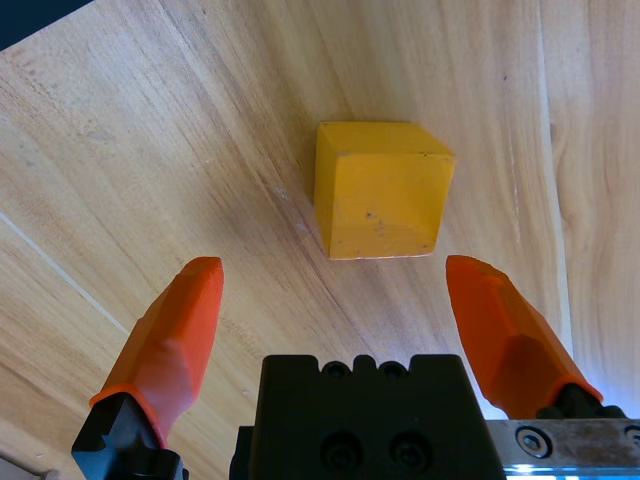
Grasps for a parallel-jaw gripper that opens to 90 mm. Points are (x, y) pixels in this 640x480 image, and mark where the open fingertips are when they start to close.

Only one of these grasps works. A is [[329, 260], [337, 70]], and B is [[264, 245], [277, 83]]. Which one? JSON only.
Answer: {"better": "A", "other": "slips"}

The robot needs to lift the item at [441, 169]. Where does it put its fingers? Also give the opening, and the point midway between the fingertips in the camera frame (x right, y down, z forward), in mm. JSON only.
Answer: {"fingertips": [[290, 240], [449, 94]], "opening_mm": 84, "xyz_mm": [18, -30, 156]}

